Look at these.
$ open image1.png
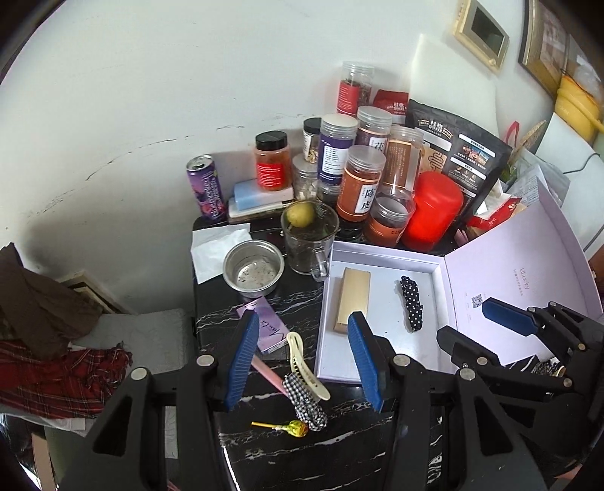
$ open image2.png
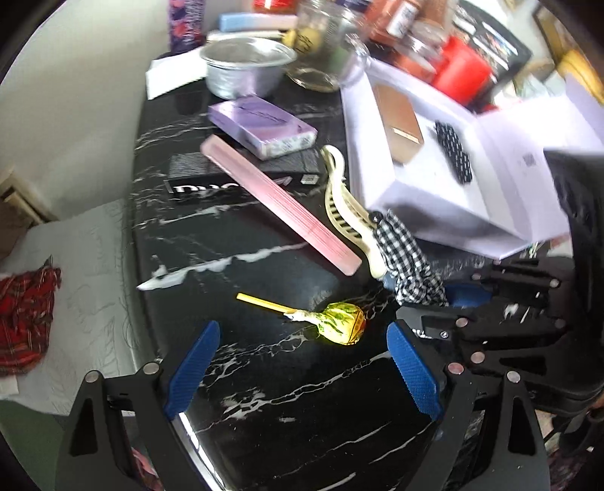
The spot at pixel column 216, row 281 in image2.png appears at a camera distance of 13.8 cm.
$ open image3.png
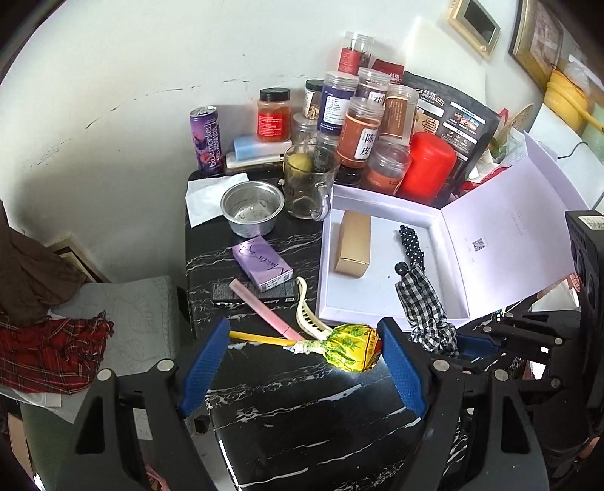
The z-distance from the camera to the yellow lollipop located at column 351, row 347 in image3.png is 10.1 cm.
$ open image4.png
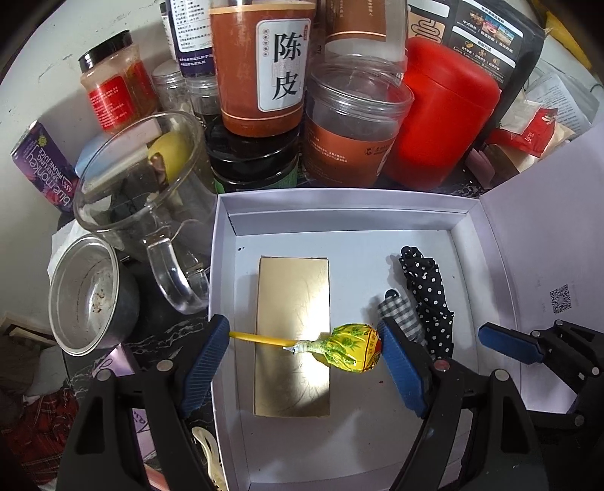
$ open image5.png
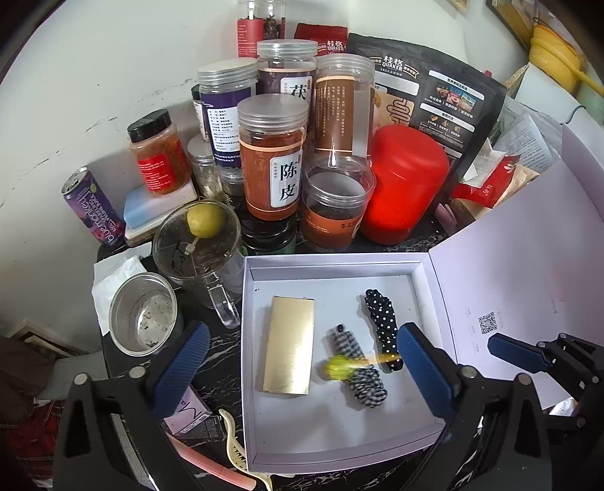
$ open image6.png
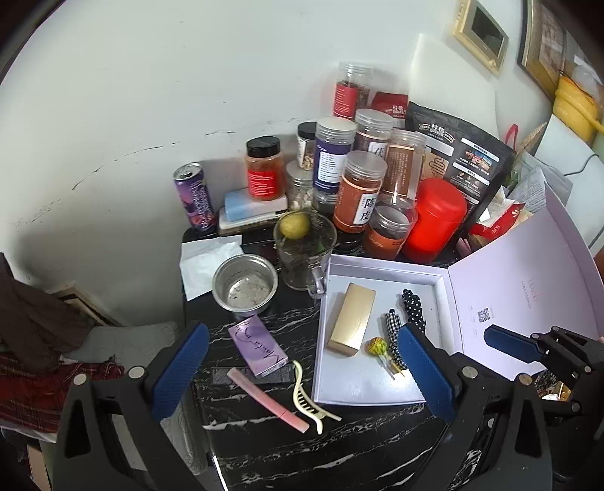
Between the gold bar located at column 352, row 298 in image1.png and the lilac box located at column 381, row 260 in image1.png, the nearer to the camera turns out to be the gold bar.
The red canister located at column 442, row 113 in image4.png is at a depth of 13.7 cm.
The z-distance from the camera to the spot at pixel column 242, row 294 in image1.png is 35.9 cm.
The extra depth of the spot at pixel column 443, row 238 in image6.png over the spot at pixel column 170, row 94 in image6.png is 10.9 cm.
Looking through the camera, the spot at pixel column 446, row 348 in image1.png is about 12.6 cm away.
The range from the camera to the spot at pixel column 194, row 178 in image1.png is 37.5 cm.
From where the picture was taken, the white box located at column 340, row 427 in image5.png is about 19.9 cm away.
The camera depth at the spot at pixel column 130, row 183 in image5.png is 27.9 cm.
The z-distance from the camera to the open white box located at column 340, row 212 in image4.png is 17.2 cm.
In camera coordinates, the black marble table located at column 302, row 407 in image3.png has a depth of 23.6 cm.
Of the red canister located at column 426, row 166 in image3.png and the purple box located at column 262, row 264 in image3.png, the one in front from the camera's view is the purple box.
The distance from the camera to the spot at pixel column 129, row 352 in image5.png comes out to 17.6 cm.
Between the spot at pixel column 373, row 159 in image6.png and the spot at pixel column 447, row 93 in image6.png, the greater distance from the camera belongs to the spot at pixel column 447, row 93 in image6.png.
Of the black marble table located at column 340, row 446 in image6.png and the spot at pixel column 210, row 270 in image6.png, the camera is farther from the spot at pixel column 210, row 270 in image6.png.
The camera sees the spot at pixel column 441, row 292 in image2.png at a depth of 12.9 cm.
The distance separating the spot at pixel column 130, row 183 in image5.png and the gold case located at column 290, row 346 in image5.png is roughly 33.3 cm.
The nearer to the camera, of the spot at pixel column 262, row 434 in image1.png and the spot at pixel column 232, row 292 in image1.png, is the spot at pixel column 262, row 434 in image1.png.
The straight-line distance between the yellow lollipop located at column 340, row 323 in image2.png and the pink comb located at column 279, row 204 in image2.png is 7.9 cm.
